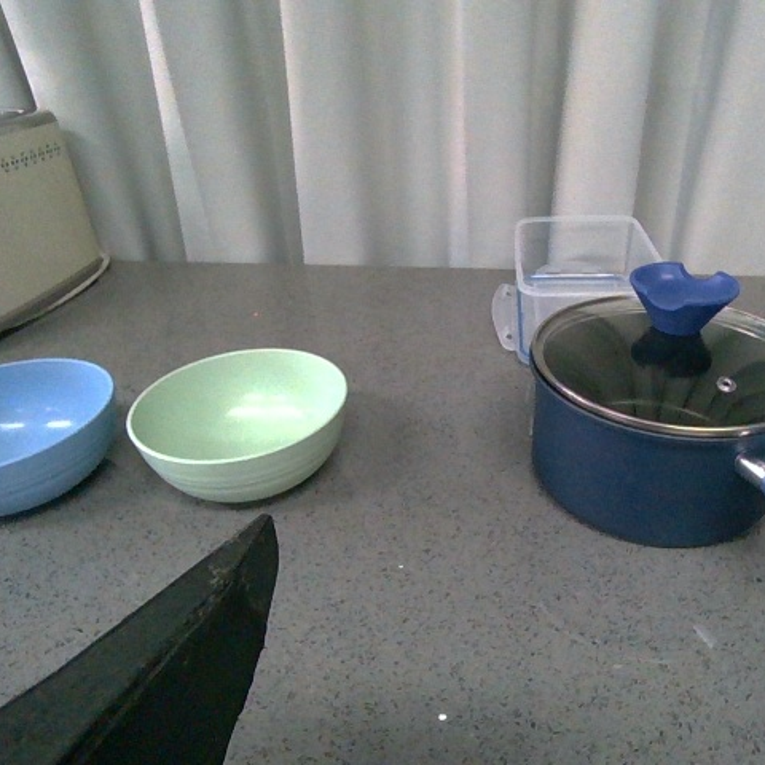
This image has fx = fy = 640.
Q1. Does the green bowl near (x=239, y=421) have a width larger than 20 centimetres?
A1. Nope.

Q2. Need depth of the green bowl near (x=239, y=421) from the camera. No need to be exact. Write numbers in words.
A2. Forty-six centimetres.

